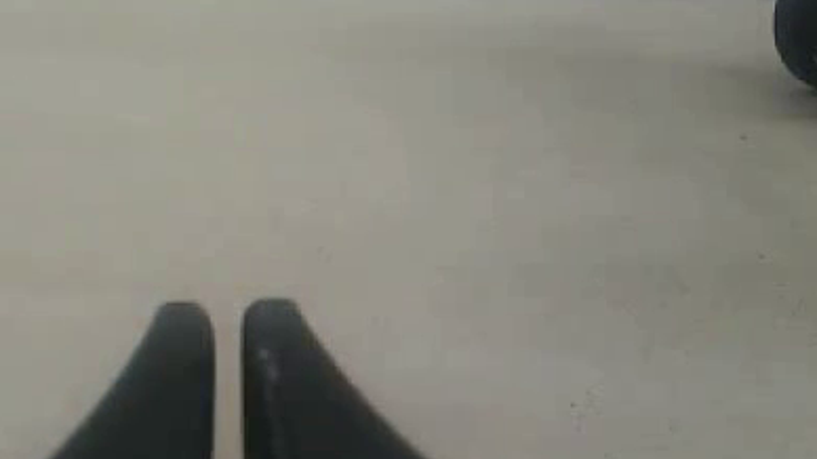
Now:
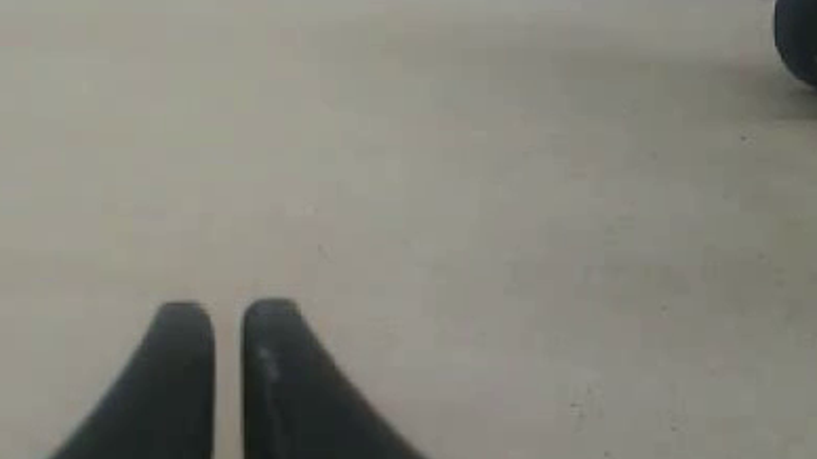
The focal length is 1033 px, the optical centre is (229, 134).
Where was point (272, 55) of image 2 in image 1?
[272, 57]
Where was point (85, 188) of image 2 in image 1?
[84, 190]
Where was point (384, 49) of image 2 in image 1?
[384, 51]
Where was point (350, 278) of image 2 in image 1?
[350, 280]
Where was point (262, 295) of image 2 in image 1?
[261, 296]
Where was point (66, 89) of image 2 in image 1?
[66, 91]
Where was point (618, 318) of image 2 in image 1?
[618, 319]
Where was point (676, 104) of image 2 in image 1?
[677, 105]
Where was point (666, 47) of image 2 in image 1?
[666, 48]
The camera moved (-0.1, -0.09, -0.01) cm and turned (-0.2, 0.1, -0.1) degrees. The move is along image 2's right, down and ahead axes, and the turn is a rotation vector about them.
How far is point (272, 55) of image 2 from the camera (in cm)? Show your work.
In image 1: (272, 57)
Lens distortion: small
With the camera's turn undone = (272, 57) rotated by (0.2, -0.1, 0.1) degrees = (270, 53)
Parallax in x = 270 - 272 = -2 px, too small to triangulate
Estimated depth ~ 57.3 cm
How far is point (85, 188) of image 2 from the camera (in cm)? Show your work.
In image 1: (84, 190)
Lens distortion: small
With the camera's turn undone = (84, 190) rotated by (0.2, -0.1, 0.1) degrees = (82, 186)
Parallax in x = 82 - 85 = -3 px, too small to triangulate
Estimated depth ~ 46.1 cm
